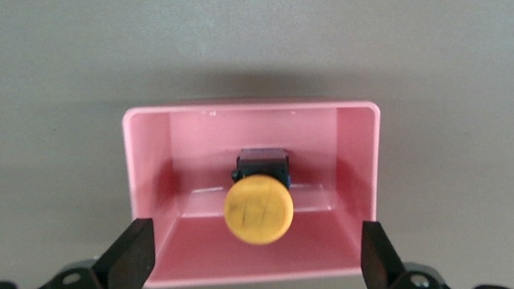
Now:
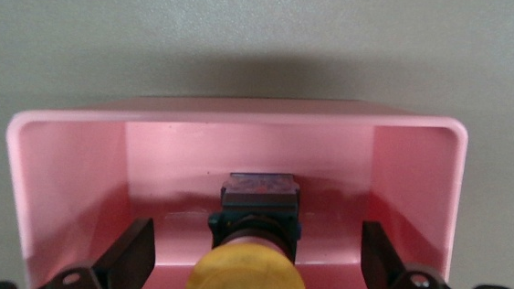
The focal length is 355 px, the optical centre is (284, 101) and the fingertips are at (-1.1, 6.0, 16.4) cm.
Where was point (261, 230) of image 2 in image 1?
[265, 174]
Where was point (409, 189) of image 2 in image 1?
[354, 152]
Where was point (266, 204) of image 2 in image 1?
[266, 163]
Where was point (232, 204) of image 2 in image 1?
[245, 164]
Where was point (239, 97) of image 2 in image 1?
[245, 97]
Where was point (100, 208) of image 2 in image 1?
[160, 174]
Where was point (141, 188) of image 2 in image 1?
[181, 163]
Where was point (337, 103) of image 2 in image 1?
[309, 98]
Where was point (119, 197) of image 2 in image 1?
[168, 168]
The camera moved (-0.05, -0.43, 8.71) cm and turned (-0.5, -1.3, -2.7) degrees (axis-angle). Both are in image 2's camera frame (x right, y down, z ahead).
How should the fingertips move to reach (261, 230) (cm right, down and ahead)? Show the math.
In image 1: (265, 174)
Lens distortion: small
With the camera's turn undone = (265, 174) rotated by (0.5, 1.3, 2.7) degrees = (270, 170)
Disparity in y = 170 - 230 = -60 px
Pixels from centre = 170 - 101 = 69 px
Depth = (focal length · move down - pixels from centre · move ahead) / disparity = (355 · (-0.43) - 69 · 8.71) / (-60) = (-152.65 - 600.99) / (-60) = -753.64 / (-60) = 12.6 cm
Right of the camera = (x - centre x) · depth / focal length = (261 - 284) · 12.6 / 355 = -0.8 cm
Down from the camera = (y - centre y) · depth / focal length = (230 - 101) · 12.6 / 355 = 4.6 cm
Offset = (right, down, depth) - fingertips = (-0.8, 4.6, 12.6) - (-1.1, 6.0, 16.4) = (0.3, -1.4, -3.8) cm
Between the fingers? maybe
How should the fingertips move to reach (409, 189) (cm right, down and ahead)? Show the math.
In image 1: (354, 152)
Lens distortion: small
With the camera's turn undone = (354, 152) rotated by (0.5, 1.3, 2.7) degrees = (360, 153)
Disparity in x = 360 - 409 = -49 px
Pixels from centre = 360 - 284 = 76 px
Depth = (focal length · move right - pixels from centre · move ahead) / disparity = (355 · (-0.05) - 76 · 8.71) / (-49) = (-17.75 - 661.96) / (-49) = -679.71 / (-49) = 13.9 cm
Right of the camera = (x - centre x) · depth / focal length = (409 - 284) · 13.9 / 355 = 4.9 cm
Down from the camera = (y - centre y) · depth / focal length = (189 - 101) · 13.9 / 355 = 3.4 cm
Offset = (right, down, depth) - fingertips = (4.9, 3.4, 13.9) - (-1.1, 6.0, 16.4) = (6.0, -2.6, -2.5) cm
Between the fingers? no
